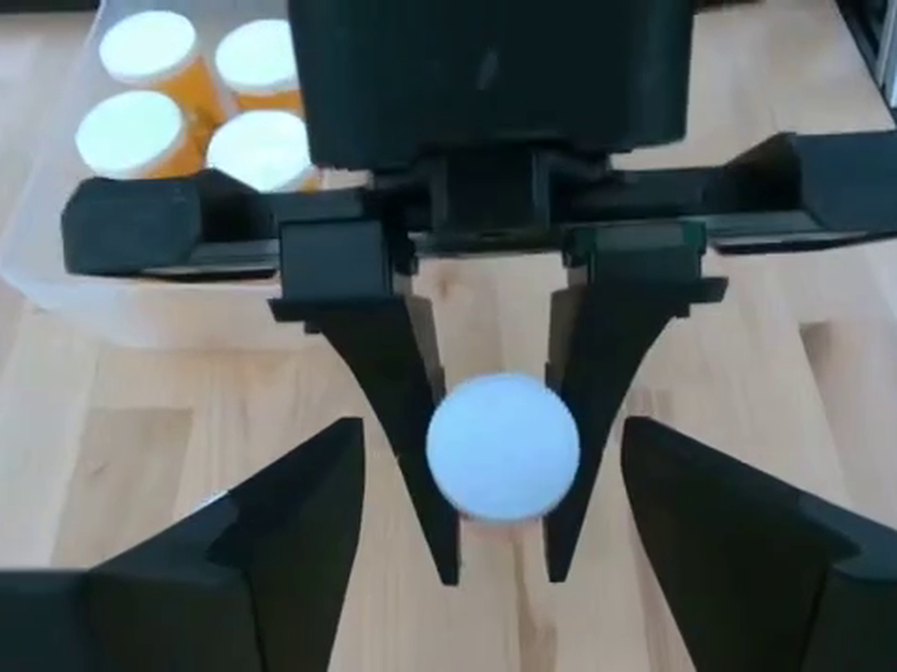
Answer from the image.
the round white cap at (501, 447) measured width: 23 mm
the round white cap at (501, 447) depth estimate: 93 mm
